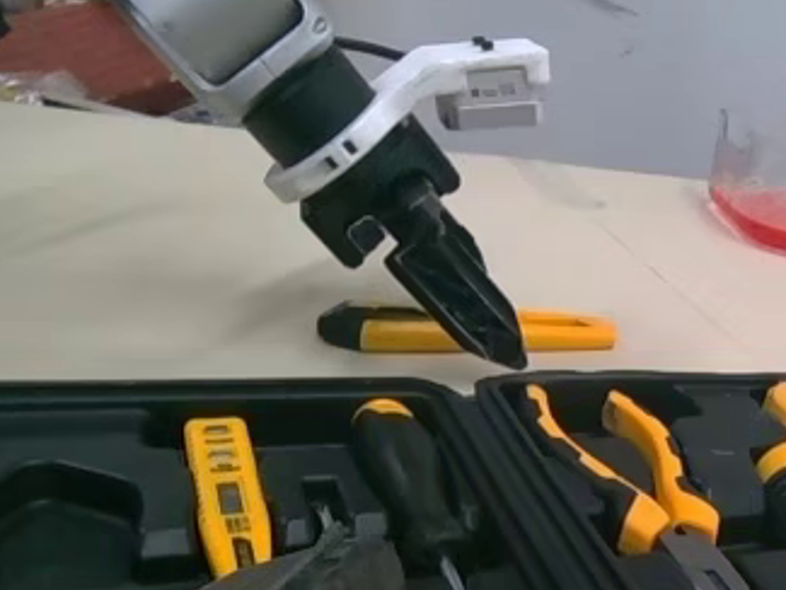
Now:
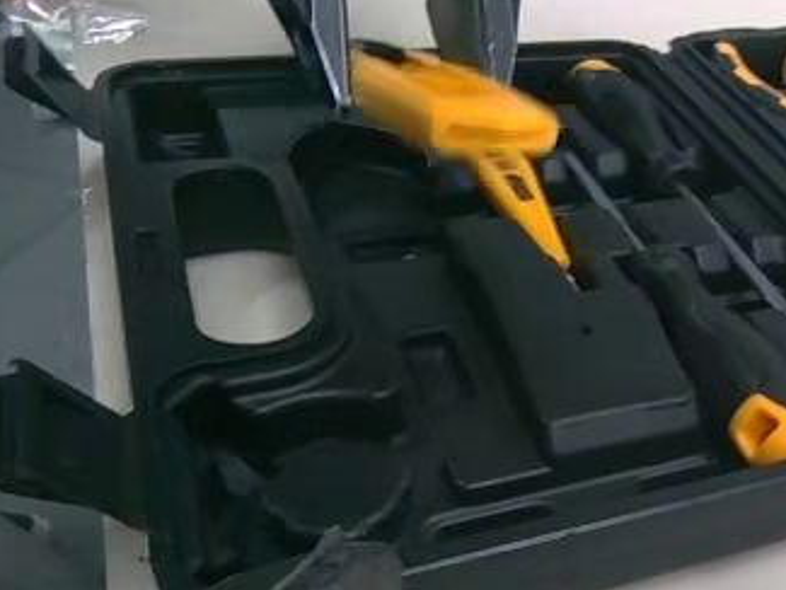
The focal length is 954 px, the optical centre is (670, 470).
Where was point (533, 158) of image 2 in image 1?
[276, 517]
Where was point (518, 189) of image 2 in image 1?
[243, 557]
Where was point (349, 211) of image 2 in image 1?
[28, 577]
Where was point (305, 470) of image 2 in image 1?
out of view
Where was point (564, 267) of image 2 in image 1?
out of view
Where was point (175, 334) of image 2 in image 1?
out of view
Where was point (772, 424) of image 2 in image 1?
out of view
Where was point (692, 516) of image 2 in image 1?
out of view
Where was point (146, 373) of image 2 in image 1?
out of view
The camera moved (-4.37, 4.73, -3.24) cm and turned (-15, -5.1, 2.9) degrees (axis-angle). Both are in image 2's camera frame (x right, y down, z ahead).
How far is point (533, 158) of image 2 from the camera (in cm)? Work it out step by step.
Same point in image 1: (276, 517)
Lens distortion: small
Without the rotation = (276, 517) rotated by (15, 5.1, -2.9) degrees = (363, 284)
Disparity in x = 363 - 533 = -170 px
Pixels from centre = 363 - 670 = -307 px
Depth = (focal length * move right - pixels from centre * move ahead) / disparity = (954 * (-4.37) - (-307) * (-3.24)) / (-170) = (-4168.98 - 994.68) / (-170) = -5163.66 / (-170) = 30.4 cm
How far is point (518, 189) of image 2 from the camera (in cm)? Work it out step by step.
Same point in image 1: (243, 557)
Lens distortion: small
Without the rotation = (243, 557) rotated by (15, 5.1, -2.9) degrees = (337, 326)
Disparity in x = 337 - 518 = -181 px
Pixels from centre = 337 - 670 = -333 px
Depth = (focal length * move right - pixels from centre * move ahead) / disparity = (954 * (-4.37) - (-333) * (-3.24)) / (-181) = (-4168.98 - 1078.92) / (-181) = -5247.9 / (-181) = 29.0 cm
